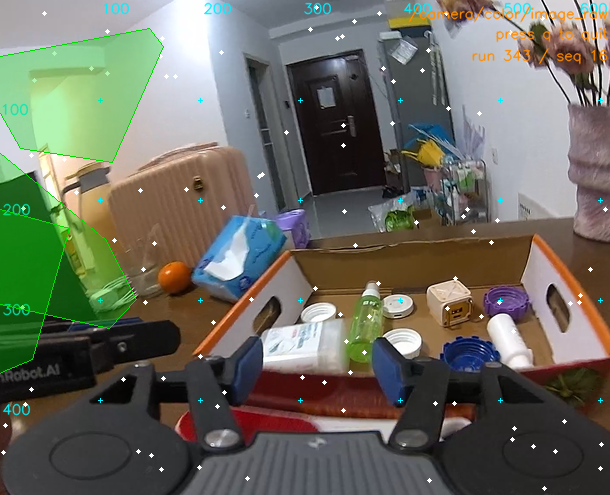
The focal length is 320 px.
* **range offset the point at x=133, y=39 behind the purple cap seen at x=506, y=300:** 220.5 centimeters
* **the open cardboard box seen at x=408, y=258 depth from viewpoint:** 38.8 centimeters
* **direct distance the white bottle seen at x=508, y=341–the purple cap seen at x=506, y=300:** 7.8 centimeters
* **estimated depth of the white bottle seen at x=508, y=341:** 23.4 centimeters
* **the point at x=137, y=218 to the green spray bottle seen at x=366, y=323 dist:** 52.5 centimeters
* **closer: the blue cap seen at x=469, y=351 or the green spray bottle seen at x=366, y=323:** the blue cap
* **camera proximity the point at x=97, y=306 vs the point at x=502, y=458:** the point at x=502, y=458
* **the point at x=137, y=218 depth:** 60.9 centimeters
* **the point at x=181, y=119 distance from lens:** 271.3 centimeters
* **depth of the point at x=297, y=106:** 458.7 centimeters
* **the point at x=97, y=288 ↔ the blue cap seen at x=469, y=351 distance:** 82.0 centimeters
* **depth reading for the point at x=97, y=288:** 70.4 centimeters
